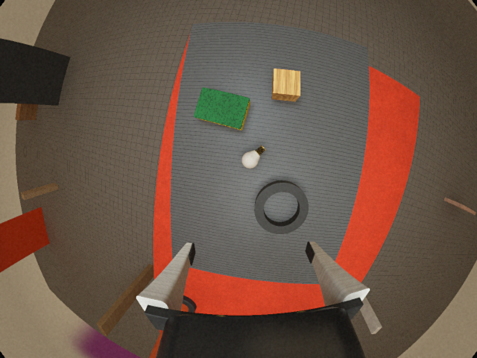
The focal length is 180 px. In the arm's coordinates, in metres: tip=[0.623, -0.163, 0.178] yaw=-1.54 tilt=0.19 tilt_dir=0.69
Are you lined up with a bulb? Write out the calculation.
Bulb: pixel (252, 157)
Where the gripper would land: (258, 179)
Gap right in the image ≈ -0.012 m
Gap up in the image ≈ 0.047 m
Image right, in the arm's axes = (cos(yaw), sin(yaw)) = (cos(-1.54), sin(-1.54)) = (0.031, -1.000)
Image up, in the arm's axes = (-sin(yaw), cos(yaw)) = (1.000, 0.031)
Move = gap right · image right + gap up · image up = -0.012 · (0.031, -1.000) + 0.047 · (1.000, 0.031) = (0.047, 0.013) m
Goal = tip + move = (0.623, -0.163) + (0.047, 0.013) = (0.670, -0.150) m
Length of the move = √(0.047² + 0.013²) = 0.049 m
Lined up (within 0.02 m)? 0.049 ≥ 0.02, so no
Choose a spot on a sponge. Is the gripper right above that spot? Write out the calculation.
Sponge: pixel (222, 108)
Where the gripper would land: (258, 179)
Gap right in the image ≈ -0.069 m
Gap up in the image ≈ 0.142 m
Image right, in the arm's axes = (cos(yaw), sin(yaw)) = (cos(-1.54), sin(-1.54)) = (0.031, -1.000)
Image up, in the arm's axes = (-sin(yaw), cos(yaw)) = (1.000, 0.031)
Move = gap right · image right + gap up · image up = -0.069 · (0.031, -1.000) + 0.142 · (1.000, 0.031) = (0.140, 0.073) m
Goal = tip + move = (0.623, -0.163) + (0.140, 0.073) = (0.763, -0.090) m
Length of the move = √(0.140² + 0.073²) = 0.158 m
Lined up (within 0.02 m)? 0.158 ≥ 0.02, so no
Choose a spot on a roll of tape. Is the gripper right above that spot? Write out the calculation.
Roll of tape: pixel (288, 223)
Where the gripper would land: (258, 179)
Gap right in the image ≈ 0.069 m
Gap up in the image ≈ -0.091 m
Image right, in the arm's axes = (cos(yaw), sin(yaw)) = (cos(-1.54), sin(-1.54)) = (0.031, -1.000)
Image up, in the arm's axes = (-sin(yaw), cos(yaw)) = (1.000, 0.031)
Move = gap right · image right + gap up · image up = 0.069 · (0.031, -1.000) + (-0.091) · (1.000, 0.031) = (-0.089, -0.072) m
Goal = tip + move = (0.623, -0.163) + (-0.089, -0.072) = (0.534, -0.235) m
Length of the move = √((-0.089)² + (-0.072)²) = 0.114 m
Lined up (within 0.02 m)? 0.114 ≥ 0.02, so no
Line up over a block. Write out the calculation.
Block: pixel (285, 85)
Where the gripper would land: (258, 179)
Gap right in the image ≈ 0.050 m
Gap up in the image ≈ 0.185 m
Image right, in the arm's axes = (cos(yaw), sin(yaw)) = (cos(-1.54), sin(-1.54)) = (0.031, -1.000)
Image up, in the arm's axes = (-sin(yaw), cos(yaw)) = (1.000, 0.031)
Move = gap right · image right + gap up · image up = 0.050 · (0.031, -1.000) + 0.185 · (1.000, 0.031) = (0.187, -0.044) m
Goal = tip + move = (0.623, -0.163) + (0.187, -0.044) = (0.810, -0.207) m
Length of the move = √(0.187² + (-0.044)²) = 0.192 m
Lined up to begin with (within 0.02 m)? 0.192 ≥ 0.02, so no
